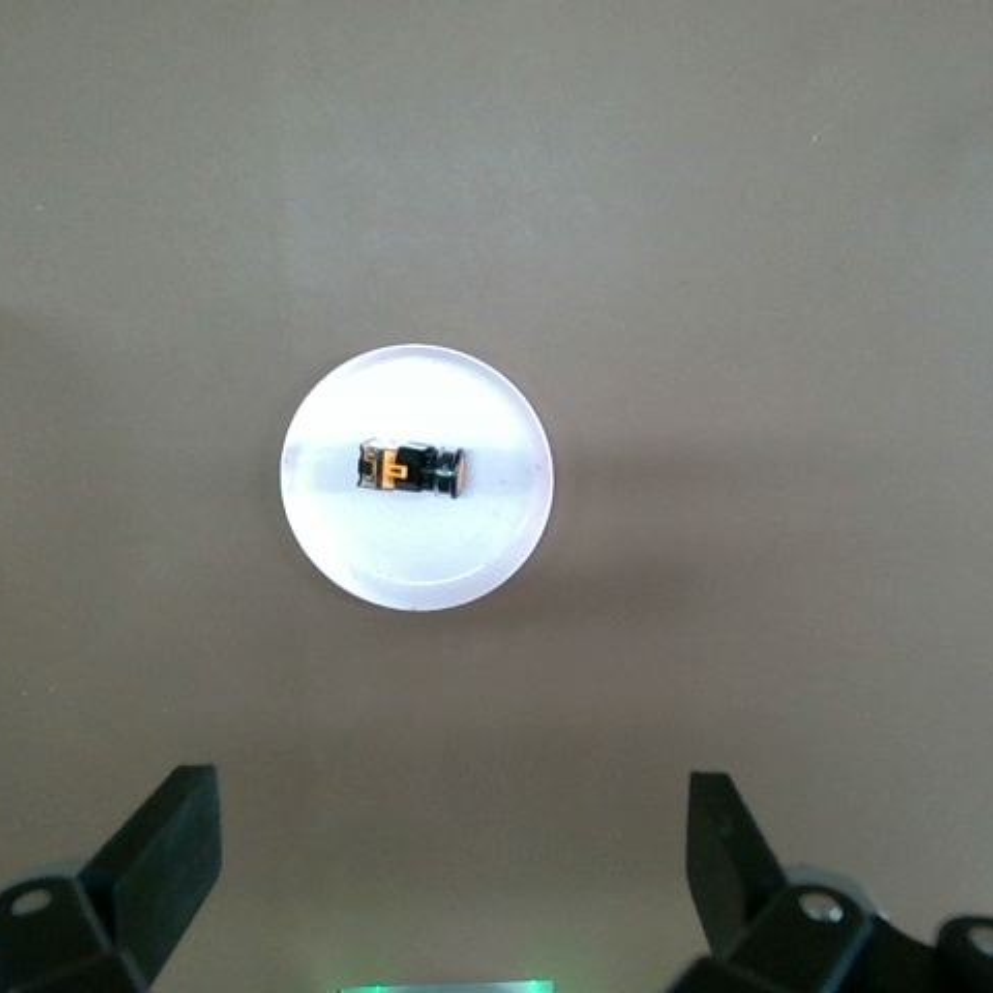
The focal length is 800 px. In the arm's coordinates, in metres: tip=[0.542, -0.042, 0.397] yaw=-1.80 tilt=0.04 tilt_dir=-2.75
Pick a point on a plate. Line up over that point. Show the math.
Plate: pixel (416, 563)
Spot straight below the gripper: (479, 500)
Gap right in the image ≈ -0.046 m
Gap up in the image ≈ -0.045 m
Image right, in the arm's axes = (cos(yaw), sin(yaw)) = (cos(-1.80), sin(-1.80)) = (-0.227, -0.974)
Image up, in the arm's axes = (-sin(yaw), cos(yaw)) = (0.974, -0.227)
Move = gap right * image right + gap up * image up = -0.046 * (-0.227, -0.974) + (-0.045) * (0.974, -0.227) = (-0.033, 0.055) m
Goal = tip + move = (0.542, -0.042) + (-0.033, 0.055) = (0.509, 0.013) m
Distance to move = sqrt((-0.033)^2 + 0.055^2) = 0.064 m
Lined up before the move (within 0.02 m)? 0.064 >= 0.02, so no
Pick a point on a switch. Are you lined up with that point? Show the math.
Switch: pixel (412, 466)
Spot straight below the gripper: (479, 500)
Gap right in the image ≈ -0.043 m
Gap up in the image ≈ 0.029 m
Image right, in the arm's axes = (cos(yaw), sin(yaw)) = (cos(-1.80), sin(-1.80)) = (-0.227, -0.974)
Image up, in the arm's axes = (-sin(yaw), cos(yaw)) = (0.974, -0.227)
Move = gap right * image right + gap up * image up = -0.043 * (-0.227, -0.974) + 0.029 * (0.974, -0.227) = (0.038, 0.035) m
Goal = tip + move = (0.542, -0.042) + (0.038, 0.035) = (0.580, -0.007) m
Distance to move = sqrt(0.038^2 + 0.035^2) = 0.052 m
Lined up (within 0.02 m)? 0.052 >= 0.02, so no
